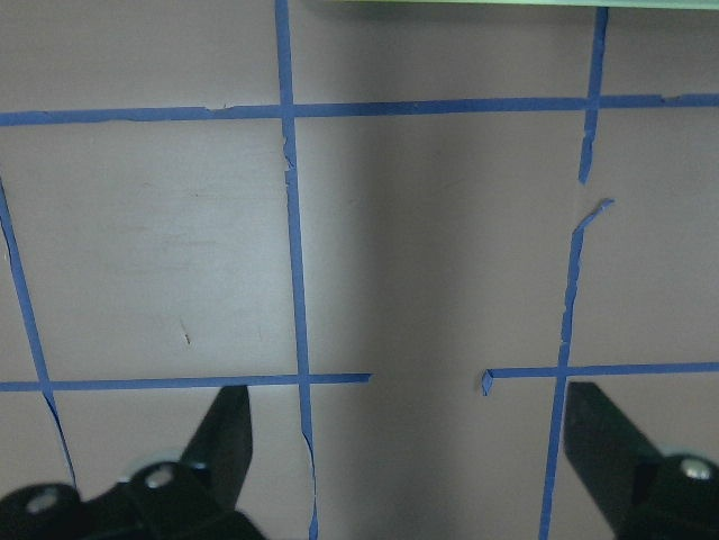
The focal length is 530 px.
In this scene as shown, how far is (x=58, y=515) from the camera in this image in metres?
0.089

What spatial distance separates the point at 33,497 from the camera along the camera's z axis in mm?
92

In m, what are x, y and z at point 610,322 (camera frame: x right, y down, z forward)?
(0.216, 0.048, 0.470)

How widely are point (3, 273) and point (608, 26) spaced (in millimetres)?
525

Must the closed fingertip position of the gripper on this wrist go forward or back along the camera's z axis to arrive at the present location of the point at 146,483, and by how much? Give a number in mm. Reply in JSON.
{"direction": "back", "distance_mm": 63}

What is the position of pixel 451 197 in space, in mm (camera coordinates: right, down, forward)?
(67, -58, 431)

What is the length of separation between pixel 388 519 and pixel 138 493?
1.628 ft

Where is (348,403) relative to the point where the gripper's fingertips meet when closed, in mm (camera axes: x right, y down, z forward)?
(-30, 88, 333)

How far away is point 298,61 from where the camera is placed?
1.300 feet

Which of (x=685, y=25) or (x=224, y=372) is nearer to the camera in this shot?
(x=685, y=25)

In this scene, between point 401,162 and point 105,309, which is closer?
point 401,162

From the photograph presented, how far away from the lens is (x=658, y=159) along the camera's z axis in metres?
0.424

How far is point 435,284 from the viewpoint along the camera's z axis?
456 millimetres

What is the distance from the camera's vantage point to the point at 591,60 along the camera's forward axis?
1.309ft

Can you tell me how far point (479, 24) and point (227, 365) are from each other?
13.86 inches

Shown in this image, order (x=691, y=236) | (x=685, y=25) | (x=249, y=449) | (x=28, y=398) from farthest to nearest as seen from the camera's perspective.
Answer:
(x=28, y=398)
(x=691, y=236)
(x=685, y=25)
(x=249, y=449)

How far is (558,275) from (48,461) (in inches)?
20.12

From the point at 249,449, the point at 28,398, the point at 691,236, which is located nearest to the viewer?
the point at 249,449

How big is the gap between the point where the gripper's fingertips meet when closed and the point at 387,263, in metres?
0.293

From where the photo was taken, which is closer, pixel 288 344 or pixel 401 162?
pixel 401 162

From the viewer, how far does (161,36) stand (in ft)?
1.275

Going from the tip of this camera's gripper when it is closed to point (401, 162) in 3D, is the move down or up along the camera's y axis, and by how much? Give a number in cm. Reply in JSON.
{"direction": "up", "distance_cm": 12.3}

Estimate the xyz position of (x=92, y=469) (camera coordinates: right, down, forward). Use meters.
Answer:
(-0.270, 0.197, 0.512)

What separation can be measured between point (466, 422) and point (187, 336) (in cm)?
27.1

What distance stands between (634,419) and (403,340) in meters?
0.238

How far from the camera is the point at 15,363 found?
1.551 ft

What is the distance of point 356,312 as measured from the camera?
1.518 feet
